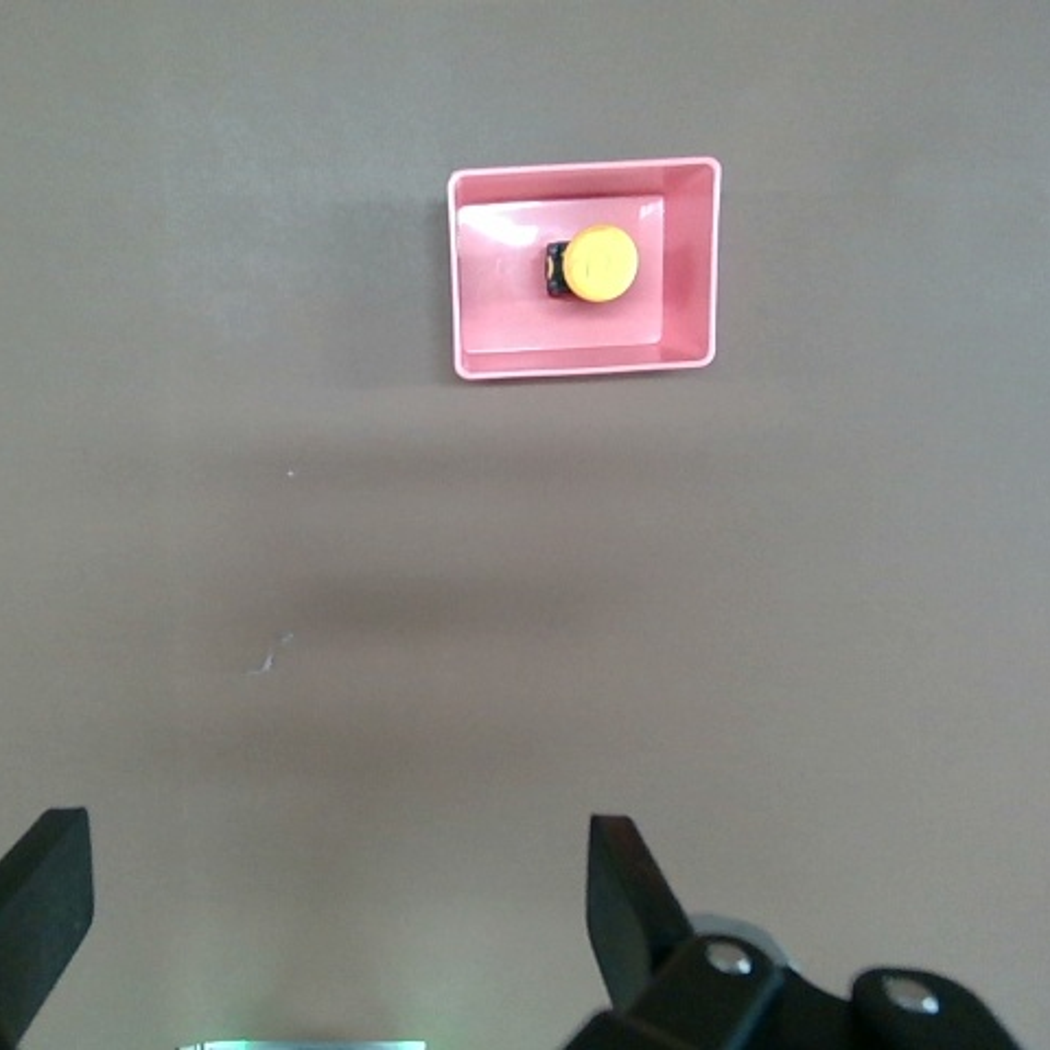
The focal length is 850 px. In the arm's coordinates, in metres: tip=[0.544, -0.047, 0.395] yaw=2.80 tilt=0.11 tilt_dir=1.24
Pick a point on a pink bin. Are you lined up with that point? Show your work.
Pink bin: at (508, 213)
Going straight down, the gripper lands at: (379, 482)
Error right in the image ~ 0.081 m
Error up in the image ~ 0.166 m
Image right, in the arm's axes = (cos(yaw), sin(yaw)) = (cos(2.80), sin(2.80)) = (-0.942, 0.335)
Image up, in the arm's axes = (-sin(yaw), cos(yaw)) = (-0.335, -0.942)
Move = error right * image right + error up * image up = 0.081 * (-0.942, 0.335) + 0.166 * (-0.335, -0.942) = (-0.132, -0.129) m
New position = tip + move = (0.544, -0.047) + (-0.132, -0.129) = (0.412, -0.176) m
Length of the move = sqrt((-0.132)**2 + (-0.129)**2) = 0.185 m
Lined up (within 0.02 m)? 0.185 >= 0.02, so no
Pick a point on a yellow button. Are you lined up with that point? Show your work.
Yellow button: at (600, 257)
Going straight down, the gripper lands at: (379, 482)
Error right in the image ~ 0.119 m
Error up in the image ~ 0.134 m
Image right, in the arm's axes = (cos(yaw), sin(yaw)) = (cos(2.80), sin(2.80)) = (-0.942, 0.335)
Image up, in the arm's axes = (-sin(yaw), cos(yaw)) = (-0.335, -0.942)
Move = error right * image right + error up * image up = 0.119 * (-0.942, 0.335) + 0.134 * (-0.335, -0.942) = (-0.157, -0.086) m
New position = tip + move = (0.544, -0.047) + (-0.157, -0.086) = (0.387, -0.133) m
Length of the move = sqrt((-0.157)**2 + (-0.086)**2) = 0.179 m
Lined up (within 0.02 m)? 0.179 >= 0.02, so no
